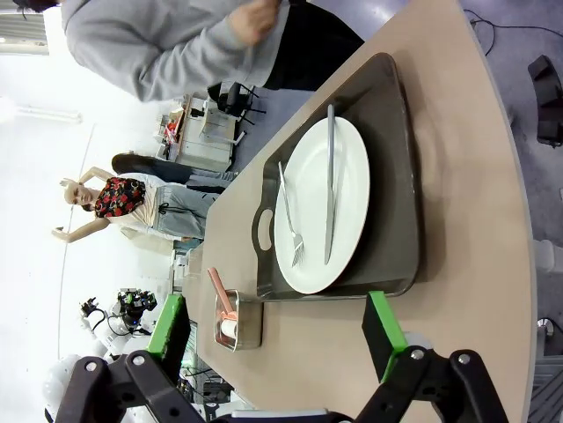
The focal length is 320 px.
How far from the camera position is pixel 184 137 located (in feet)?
14.300

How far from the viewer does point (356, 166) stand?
38.3 cm

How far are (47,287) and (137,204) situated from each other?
395.9 cm

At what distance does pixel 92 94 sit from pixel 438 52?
532.9 centimetres

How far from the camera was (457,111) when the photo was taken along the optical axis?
0.884 feet

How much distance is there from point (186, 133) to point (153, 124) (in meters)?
0.992

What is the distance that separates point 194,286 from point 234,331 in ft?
5.564

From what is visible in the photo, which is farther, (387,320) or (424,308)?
(424,308)

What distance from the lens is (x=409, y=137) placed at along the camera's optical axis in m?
0.309

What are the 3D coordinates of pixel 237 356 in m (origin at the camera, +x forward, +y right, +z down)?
(0.724, -0.112, 0.340)

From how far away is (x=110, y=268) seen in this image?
4625mm

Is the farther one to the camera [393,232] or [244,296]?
[244,296]

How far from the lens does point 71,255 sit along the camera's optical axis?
436.3 centimetres

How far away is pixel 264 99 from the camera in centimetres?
381.9

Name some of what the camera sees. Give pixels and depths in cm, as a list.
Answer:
- pan [238, 324]: 58.0 cm
- plate [348, 176]: 39.9 cm

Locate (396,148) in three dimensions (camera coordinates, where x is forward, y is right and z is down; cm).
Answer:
(34.4, 13.0, -7.9)

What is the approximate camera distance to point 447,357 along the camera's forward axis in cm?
23.7
